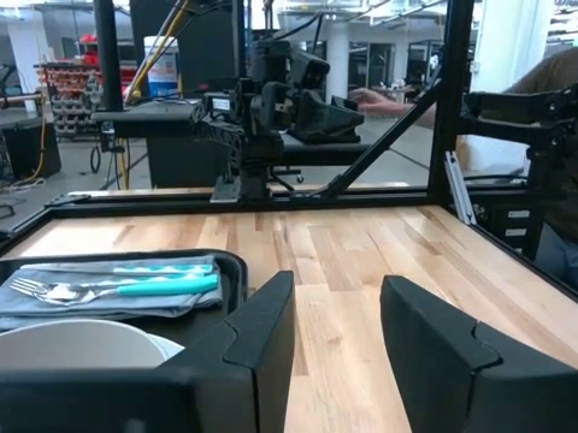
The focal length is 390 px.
Check if the point at (12, 219) is closer to camera than the point at (311, 110). True or false?
False
How far does the point at (127, 146) sit from the plate located at (47, 349)?
Around 82.7 cm
Work out how far the plate located at (47, 349) is from the camera's viewpoint.
Around 28.2 cm
What's the 3D distance the point at (12, 219) to the point at (311, 110)?
Around 281.0 cm
Which is further into the scene, the point at (417, 272) or the point at (438, 159)?
The point at (438, 159)
Identify whichever of the point at (418, 125) and the point at (127, 146) lies farther from the camera.
The point at (127, 146)
Say the depth of the point at (147, 61).
Around 114.9 cm
